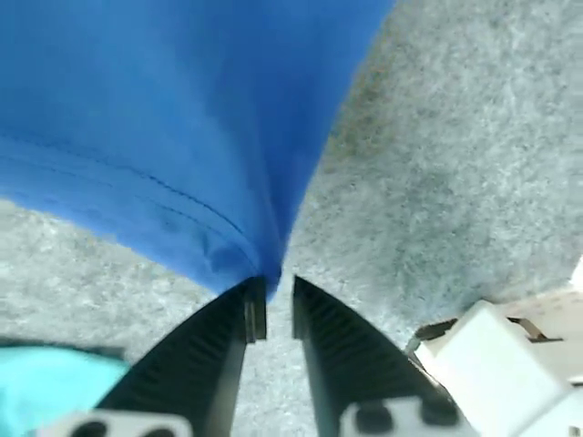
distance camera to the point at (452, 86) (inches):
5.9
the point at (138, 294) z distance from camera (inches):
6.4
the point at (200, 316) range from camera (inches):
4.3
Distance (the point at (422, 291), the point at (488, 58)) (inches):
4.1
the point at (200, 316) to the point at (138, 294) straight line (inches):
2.5
